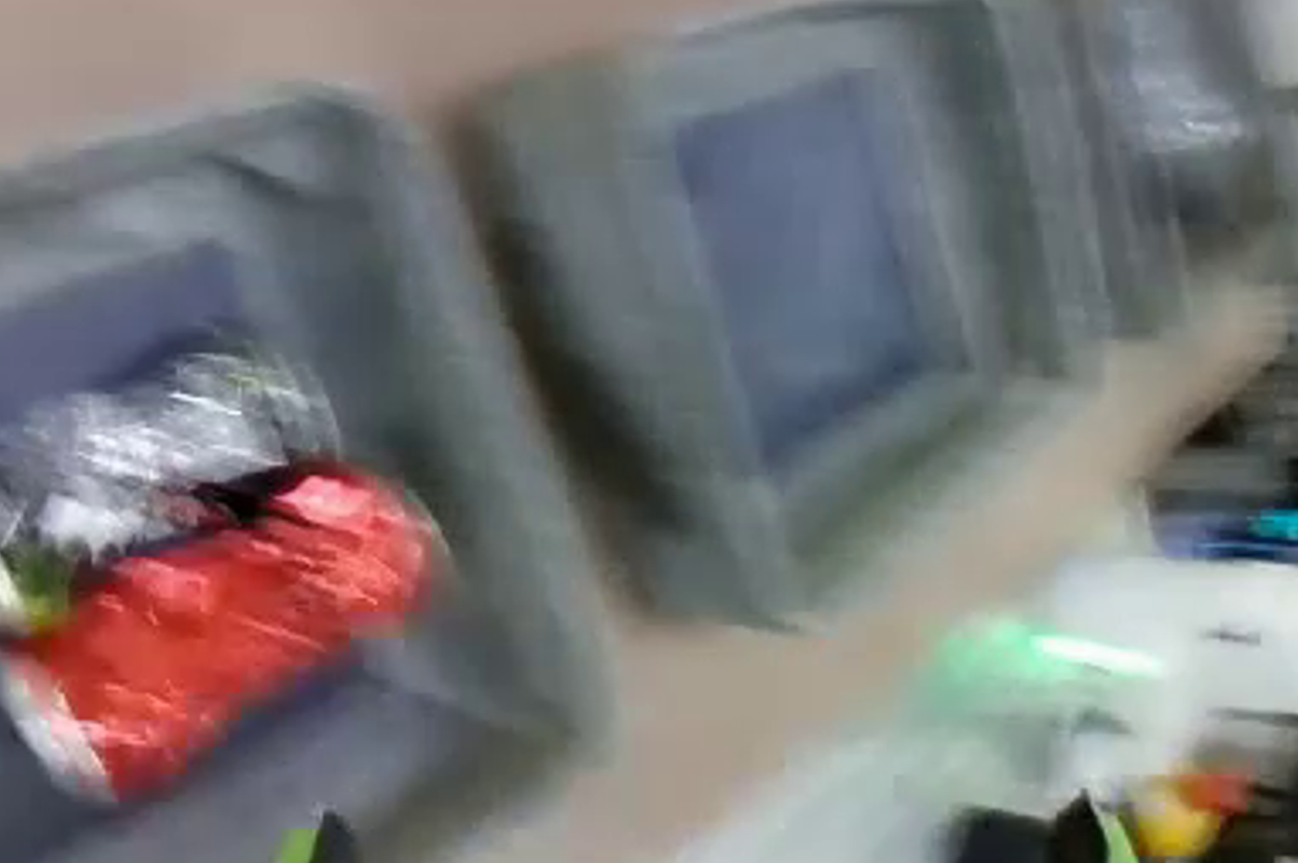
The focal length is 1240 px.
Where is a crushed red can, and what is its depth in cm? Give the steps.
Location: (195, 630)
Edges: (170, 548), (273, 692)
Size in pixels = √((273 − 170)² + (692 − 548)²) = 177 px
Actual size ≈ 5.1 cm
Depth = focal length × actual size ÷ size in pixels = 1240 × 5.1 ÷ 177 = 35.7 cm
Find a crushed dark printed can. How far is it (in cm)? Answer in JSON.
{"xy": [5, 518], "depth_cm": 29.6}
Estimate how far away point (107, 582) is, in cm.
32.3
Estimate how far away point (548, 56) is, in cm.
46.5
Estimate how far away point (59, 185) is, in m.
0.303
